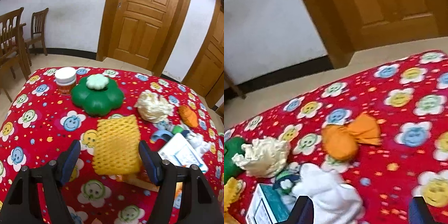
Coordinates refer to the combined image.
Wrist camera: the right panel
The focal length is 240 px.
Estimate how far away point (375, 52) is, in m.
1.682
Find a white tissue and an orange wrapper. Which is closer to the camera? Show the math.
White tissue: at (329, 200), depth ≈ 19.3 cm
Orange wrapper: at (349, 139), depth ≈ 25.1 cm
Comparison: 19.3 < 25.1
Closer: white tissue
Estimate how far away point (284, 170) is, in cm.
28.3
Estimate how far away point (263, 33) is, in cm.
156.7
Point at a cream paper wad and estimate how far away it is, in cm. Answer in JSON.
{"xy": [263, 160], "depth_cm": 26.8}
